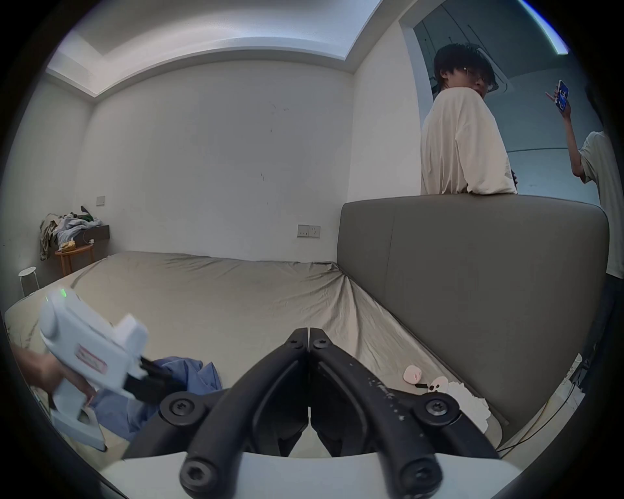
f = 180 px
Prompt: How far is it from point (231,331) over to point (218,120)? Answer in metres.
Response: Approximately 1.525 metres.

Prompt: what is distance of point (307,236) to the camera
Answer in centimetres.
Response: Approximately 144.1 centimetres.

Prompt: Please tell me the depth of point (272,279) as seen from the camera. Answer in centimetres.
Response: Approximately 103.3 centimetres.

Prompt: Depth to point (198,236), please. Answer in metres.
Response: Approximately 1.280 metres.

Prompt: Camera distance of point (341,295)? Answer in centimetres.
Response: Approximately 89.7 centimetres.

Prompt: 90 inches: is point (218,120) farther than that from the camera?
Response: No.

